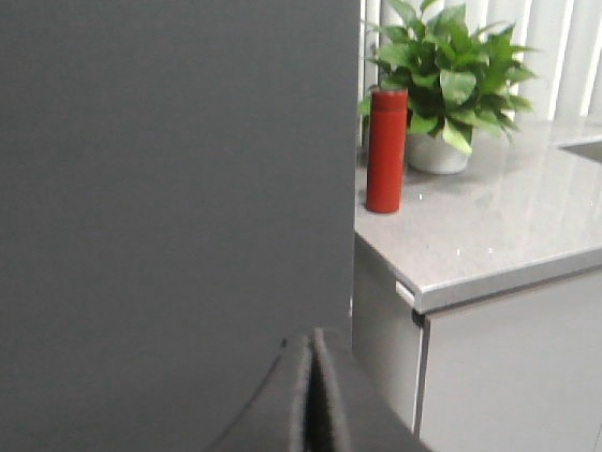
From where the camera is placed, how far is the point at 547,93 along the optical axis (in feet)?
5.002

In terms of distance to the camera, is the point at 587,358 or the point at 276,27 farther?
the point at 587,358

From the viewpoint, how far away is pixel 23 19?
0.419 metres

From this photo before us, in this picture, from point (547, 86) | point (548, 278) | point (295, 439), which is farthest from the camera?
point (547, 86)

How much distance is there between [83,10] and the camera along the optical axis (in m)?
0.432

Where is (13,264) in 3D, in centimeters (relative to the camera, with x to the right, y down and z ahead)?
(-26.0, 3.5, 48.7)

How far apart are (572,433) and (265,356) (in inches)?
32.93

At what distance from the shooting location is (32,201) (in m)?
0.473

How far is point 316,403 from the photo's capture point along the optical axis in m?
0.095

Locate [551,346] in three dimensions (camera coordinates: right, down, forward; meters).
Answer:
(0.455, 0.218, 0.954)

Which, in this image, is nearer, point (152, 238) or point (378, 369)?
point (152, 238)

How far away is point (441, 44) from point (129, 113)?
0.746 m

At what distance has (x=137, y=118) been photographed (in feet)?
1.570

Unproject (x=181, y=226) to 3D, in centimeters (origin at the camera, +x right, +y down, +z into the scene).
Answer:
(-12.0, 0.0, 53.3)

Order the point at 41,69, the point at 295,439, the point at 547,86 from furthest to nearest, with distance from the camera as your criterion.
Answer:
1. the point at 547,86
2. the point at 41,69
3. the point at 295,439

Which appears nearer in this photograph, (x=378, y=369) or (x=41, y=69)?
(x=41, y=69)

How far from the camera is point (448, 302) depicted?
80.0 cm

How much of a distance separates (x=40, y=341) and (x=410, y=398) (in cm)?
61.5

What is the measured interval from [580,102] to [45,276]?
157.8 cm

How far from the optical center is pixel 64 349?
531 millimetres

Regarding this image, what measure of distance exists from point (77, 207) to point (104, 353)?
0.159 m

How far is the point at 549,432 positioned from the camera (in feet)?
3.540

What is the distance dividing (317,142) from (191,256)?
0.177m
